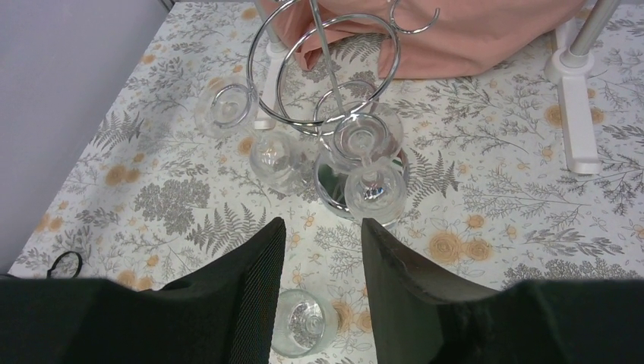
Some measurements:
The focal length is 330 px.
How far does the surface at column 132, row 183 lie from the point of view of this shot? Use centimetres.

61.7 cm

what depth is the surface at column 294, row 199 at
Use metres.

0.525 m

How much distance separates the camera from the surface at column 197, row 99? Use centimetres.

66.8 cm

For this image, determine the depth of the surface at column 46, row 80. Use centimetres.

63.7 cm

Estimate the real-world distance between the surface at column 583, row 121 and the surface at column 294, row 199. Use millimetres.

429 mm

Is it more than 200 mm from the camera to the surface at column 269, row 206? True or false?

true

